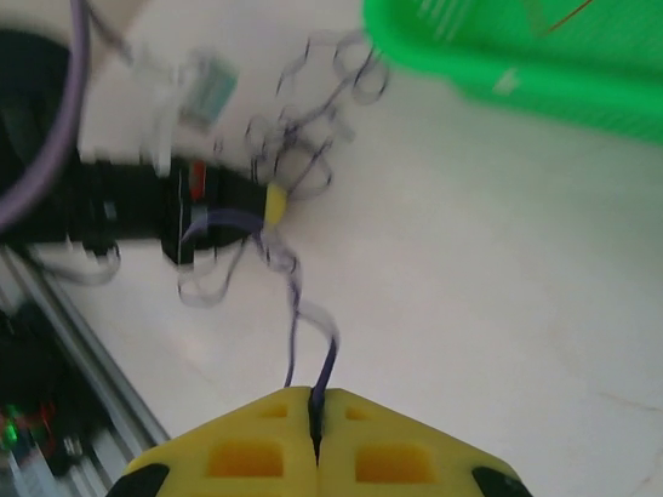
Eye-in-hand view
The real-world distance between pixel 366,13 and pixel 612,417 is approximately 26.7 cm.
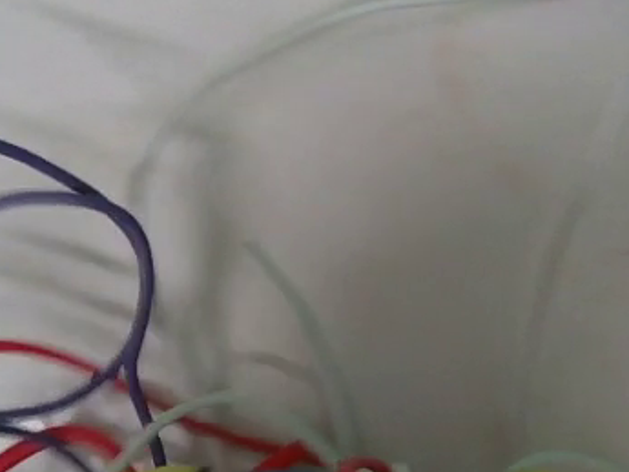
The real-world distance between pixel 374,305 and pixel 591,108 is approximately 4.5 cm.
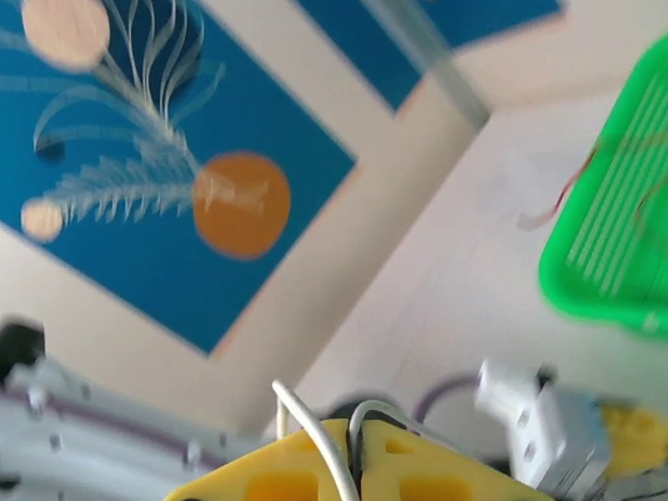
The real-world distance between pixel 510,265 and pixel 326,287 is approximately 34.1 cm.
